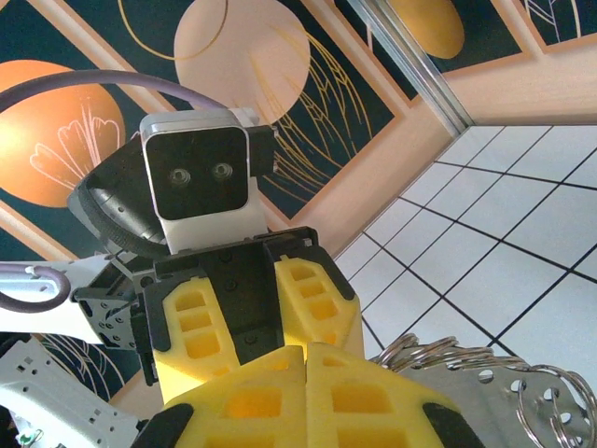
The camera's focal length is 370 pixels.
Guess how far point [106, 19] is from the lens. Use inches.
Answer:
I'd estimate 25.1 in.
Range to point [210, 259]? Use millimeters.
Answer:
About 171 mm.
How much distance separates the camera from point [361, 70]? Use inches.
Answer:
Somewhere near 28.7 in.
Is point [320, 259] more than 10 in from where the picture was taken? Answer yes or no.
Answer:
No.
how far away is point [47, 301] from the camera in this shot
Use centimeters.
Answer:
It's about 27.9 cm away.
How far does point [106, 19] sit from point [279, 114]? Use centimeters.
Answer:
~34.0 cm
